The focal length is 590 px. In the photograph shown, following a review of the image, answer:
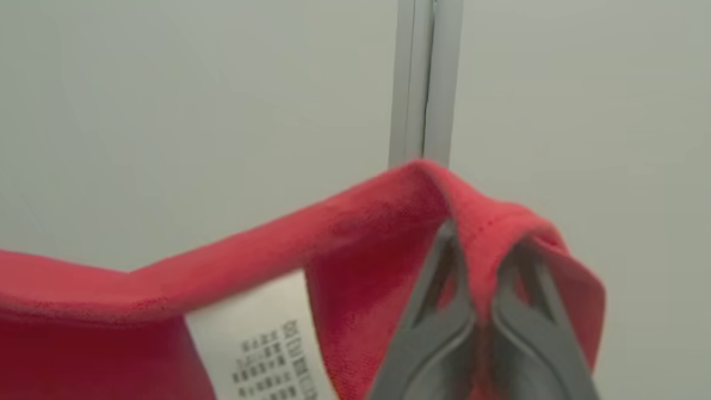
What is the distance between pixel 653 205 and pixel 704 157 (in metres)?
0.07

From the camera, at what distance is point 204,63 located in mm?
756

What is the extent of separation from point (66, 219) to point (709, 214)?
2.681ft

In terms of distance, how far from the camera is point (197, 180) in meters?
0.79

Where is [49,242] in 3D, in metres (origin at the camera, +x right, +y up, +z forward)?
(-0.415, -0.058, 0.904)

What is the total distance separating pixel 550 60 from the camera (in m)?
0.58

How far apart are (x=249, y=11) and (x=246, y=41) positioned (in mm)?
35

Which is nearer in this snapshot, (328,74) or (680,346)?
(680,346)

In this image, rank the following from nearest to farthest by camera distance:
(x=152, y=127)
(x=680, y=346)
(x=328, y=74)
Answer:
(x=680, y=346), (x=328, y=74), (x=152, y=127)

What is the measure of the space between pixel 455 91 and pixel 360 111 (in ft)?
0.38

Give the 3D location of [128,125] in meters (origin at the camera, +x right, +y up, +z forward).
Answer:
(-0.285, 0.096, 0.818)

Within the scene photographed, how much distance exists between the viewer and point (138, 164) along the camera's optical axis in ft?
2.69

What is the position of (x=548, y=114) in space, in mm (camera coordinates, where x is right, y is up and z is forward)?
(200, 90, 589)

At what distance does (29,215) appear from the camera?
0.91 metres

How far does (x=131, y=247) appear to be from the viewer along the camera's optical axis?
84.9cm

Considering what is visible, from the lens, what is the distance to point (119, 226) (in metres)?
0.85

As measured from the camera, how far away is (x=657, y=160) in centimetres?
54.9

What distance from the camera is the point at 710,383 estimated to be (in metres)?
0.56

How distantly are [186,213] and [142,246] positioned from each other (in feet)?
0.28

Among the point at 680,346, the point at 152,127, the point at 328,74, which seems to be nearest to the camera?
the point at 680,346

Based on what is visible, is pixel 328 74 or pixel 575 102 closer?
pixel 575 102

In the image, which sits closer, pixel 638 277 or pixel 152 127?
pixel 638 277

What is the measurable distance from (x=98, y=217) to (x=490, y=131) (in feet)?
1.80
